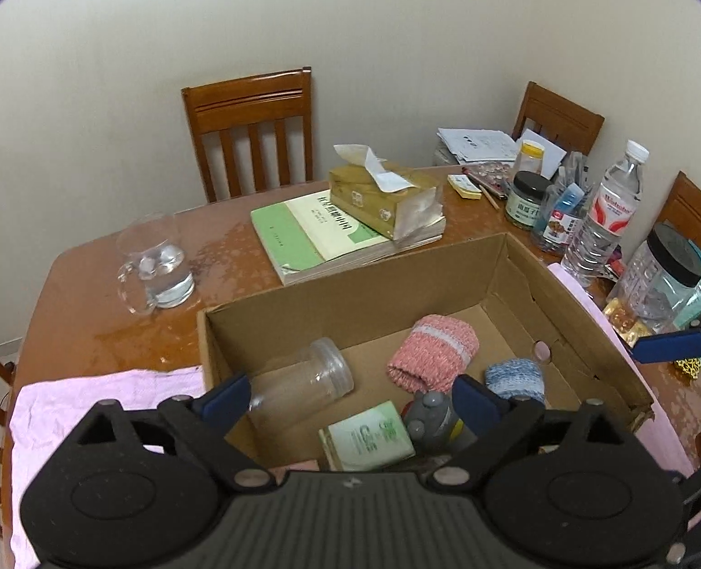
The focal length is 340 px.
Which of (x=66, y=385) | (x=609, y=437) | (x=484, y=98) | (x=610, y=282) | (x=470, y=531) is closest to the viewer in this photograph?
(x=470, y=531)

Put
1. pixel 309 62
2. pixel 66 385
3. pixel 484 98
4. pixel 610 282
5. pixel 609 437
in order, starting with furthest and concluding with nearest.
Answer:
1. pixel 484 98
2. pixel 309 62
3. pixel 610 282
4. pixel 66 385
5. pixel 609 437

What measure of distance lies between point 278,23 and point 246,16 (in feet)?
0.32

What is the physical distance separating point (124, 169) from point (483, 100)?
1.31 meters

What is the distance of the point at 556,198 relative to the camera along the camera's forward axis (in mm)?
408

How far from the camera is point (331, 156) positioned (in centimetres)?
111.7

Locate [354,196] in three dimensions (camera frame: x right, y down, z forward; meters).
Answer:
(0.005, -0.113, 0.425)

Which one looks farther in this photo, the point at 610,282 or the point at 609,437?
the point at 610,282

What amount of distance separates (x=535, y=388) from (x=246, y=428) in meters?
0.24

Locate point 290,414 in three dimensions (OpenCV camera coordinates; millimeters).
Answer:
(-50, 108, 266)

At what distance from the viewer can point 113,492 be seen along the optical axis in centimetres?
4.4

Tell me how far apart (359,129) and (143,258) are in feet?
3.13

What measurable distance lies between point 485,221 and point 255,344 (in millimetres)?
407

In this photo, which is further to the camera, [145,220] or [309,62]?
[309,62]

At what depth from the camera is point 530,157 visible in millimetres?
546

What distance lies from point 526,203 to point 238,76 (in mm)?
854

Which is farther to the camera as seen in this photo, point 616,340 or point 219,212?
point 219,212

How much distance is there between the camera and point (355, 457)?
233mm

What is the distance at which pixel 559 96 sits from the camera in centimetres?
92.7

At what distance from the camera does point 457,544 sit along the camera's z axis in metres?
0.04

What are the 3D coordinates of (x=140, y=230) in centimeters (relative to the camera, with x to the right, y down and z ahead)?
(-23.8, -6.3, 33.0)

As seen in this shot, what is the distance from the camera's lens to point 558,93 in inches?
37.96

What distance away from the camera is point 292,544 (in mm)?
41
